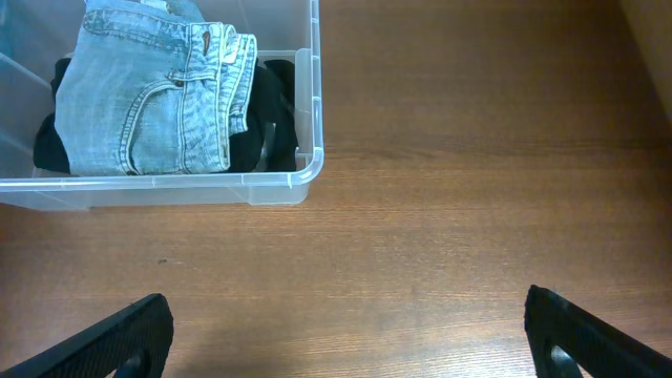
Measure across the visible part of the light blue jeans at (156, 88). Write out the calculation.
Actual size ≈ 19.9 cm
Endpoints: (59, 88), (250, 88)
Size in pixels = 250 − 59 = 191 px
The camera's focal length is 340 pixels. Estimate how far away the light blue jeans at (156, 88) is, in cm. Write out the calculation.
Distance from the camera = focal length × actual size / size in pixels = 340 × 19.9 / 191 = 35.4 cm
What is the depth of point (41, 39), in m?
0.45
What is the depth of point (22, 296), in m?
0.39
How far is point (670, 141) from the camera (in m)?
0.50
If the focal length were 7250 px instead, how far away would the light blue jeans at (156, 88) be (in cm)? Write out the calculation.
Distance from the camera = focal length × actual size / size in pixels = 7250 × 19.9 / 191 = 755.4 cm
